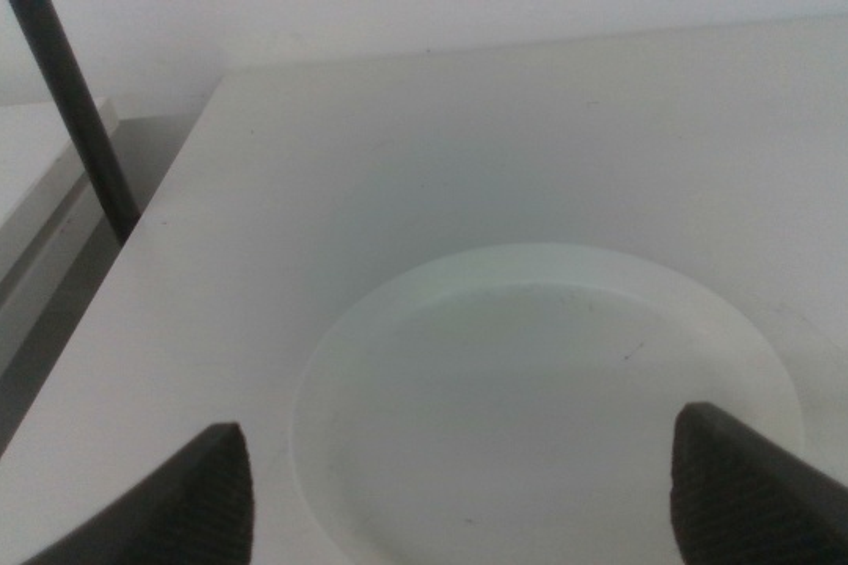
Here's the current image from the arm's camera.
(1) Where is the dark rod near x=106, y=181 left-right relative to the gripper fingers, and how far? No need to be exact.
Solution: left by 20 centimeters
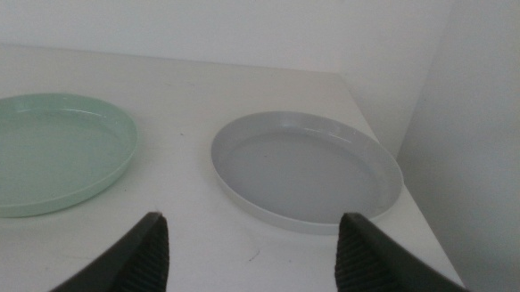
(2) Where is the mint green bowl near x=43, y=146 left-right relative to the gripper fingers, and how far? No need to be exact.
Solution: left by 19 centimeters
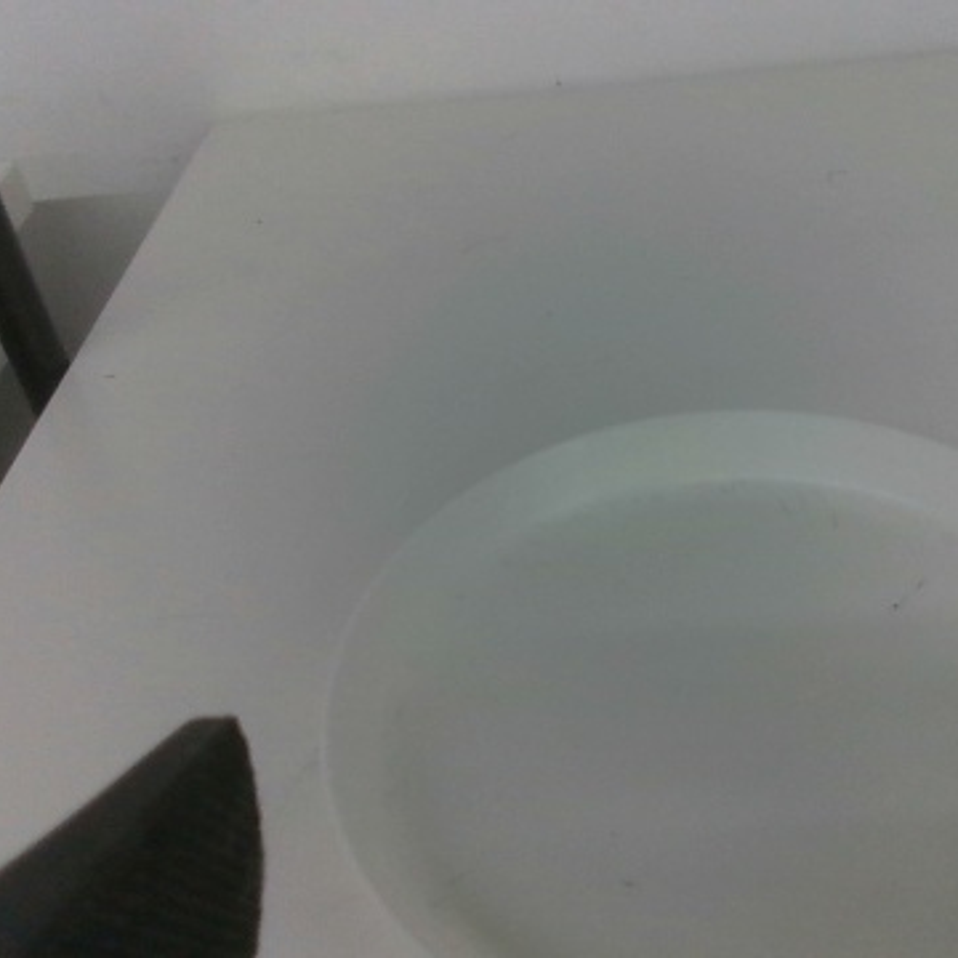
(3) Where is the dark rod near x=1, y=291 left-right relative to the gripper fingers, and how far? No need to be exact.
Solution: left by 20 centimeters
